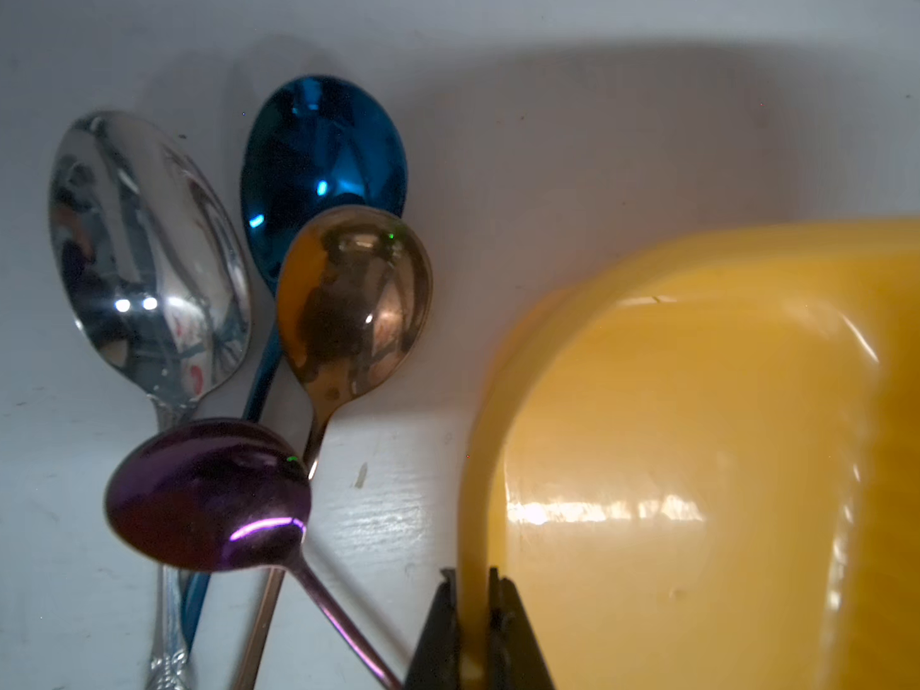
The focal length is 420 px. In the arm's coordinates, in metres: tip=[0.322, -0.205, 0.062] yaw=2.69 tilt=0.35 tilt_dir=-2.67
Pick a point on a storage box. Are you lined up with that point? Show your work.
Storage box: at (722, 445)
Going straight down, the gripper lands at: (473, 598)
Gap right in the picture ≈ 0.095 m
Gap up in the picture ≈ 0.012 m
Picture right, in the arm's axes = (cos(yaw), sin(yaw)) = (cos(2.69), sin(2.69)) = (-0.900, 0.436)
Picture up, in the arm's axes = (-sin(yaw), cos(yaw)) = (-0.436, -0.900)
Move = gap right × picture right + gap up × picture up = 0.095 × (-0.900, 0.436) + 0.012 × (-0.436, -0.900) = (-0.091, 0.031) m
Target = tip + move = (0.322, -0.205) + (-0.091, 0.031) = (0.231, -0.174) m
Distance to move = √((-0.091)² + 0.031²) = 0.096 m
Lined up (within 0.02 m)? 0.096 ≥ 0.02, so no
